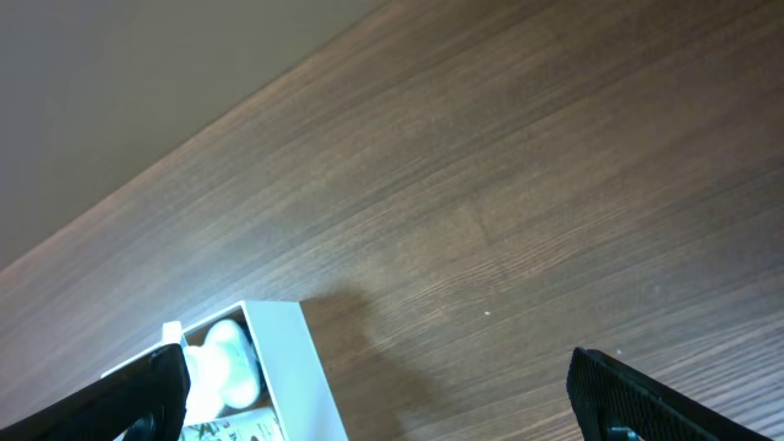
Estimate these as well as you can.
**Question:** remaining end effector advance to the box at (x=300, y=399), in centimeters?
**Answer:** 20

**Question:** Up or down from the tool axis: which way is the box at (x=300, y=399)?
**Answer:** down

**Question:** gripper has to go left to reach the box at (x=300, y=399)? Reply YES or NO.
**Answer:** YES

